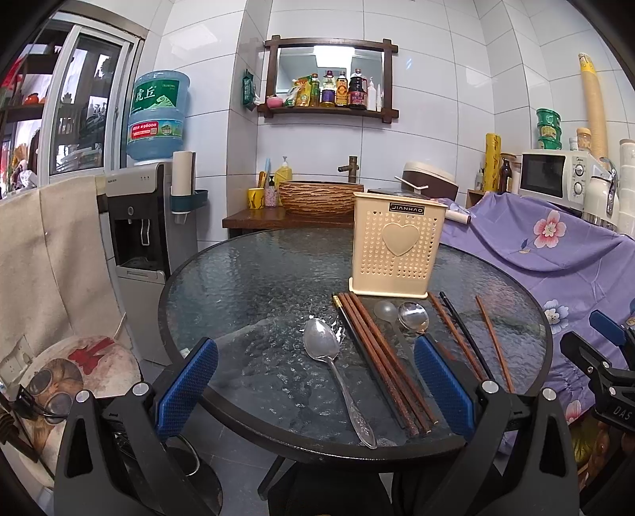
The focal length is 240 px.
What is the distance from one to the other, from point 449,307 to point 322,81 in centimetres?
130.0

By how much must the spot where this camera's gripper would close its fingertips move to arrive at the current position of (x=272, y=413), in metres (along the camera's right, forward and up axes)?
(-0.038, 0.045, -0.089)

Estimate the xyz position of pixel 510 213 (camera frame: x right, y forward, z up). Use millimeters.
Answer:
(877, 822, 243)

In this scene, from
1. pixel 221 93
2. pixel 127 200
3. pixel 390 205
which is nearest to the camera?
pixel 390 205

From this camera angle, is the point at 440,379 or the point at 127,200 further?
the point at 127,200

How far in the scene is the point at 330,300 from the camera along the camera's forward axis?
0.367 meters

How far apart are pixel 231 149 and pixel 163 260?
555 mm

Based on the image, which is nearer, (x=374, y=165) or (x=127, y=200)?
(x=127, y=200)

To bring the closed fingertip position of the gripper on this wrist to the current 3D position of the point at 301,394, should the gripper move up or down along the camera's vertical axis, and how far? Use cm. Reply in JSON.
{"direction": "down", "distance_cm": 8.1}

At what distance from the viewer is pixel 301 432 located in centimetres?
16.0

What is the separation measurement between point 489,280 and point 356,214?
37.9 centimetres

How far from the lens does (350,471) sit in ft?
0.451

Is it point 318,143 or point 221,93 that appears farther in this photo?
point 318,143

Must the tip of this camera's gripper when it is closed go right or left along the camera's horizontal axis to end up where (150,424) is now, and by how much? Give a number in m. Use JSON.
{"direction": "left", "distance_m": 0.050}

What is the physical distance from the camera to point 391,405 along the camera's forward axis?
18.3 centimetres

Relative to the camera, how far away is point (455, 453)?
12.6 cm

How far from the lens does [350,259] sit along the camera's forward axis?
54.8cm

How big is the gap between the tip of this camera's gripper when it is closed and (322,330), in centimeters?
12.9

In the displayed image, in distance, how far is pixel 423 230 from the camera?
0.333 meters

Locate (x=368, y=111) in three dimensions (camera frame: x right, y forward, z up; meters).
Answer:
(0.271, 1.073, 0.816)

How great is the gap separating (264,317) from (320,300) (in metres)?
0.091

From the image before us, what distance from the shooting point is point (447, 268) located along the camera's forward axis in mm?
520

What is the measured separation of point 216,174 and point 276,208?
37.0cm

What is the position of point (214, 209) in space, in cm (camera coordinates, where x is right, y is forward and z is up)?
(-45.7, 99.5, 25.6)

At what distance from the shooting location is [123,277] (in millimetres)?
824

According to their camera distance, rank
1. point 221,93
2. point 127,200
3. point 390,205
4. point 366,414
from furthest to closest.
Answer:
1. point 221,93
2. point 127,200
3. point 390,205
4. point 366,414

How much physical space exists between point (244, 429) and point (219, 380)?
0.062 m
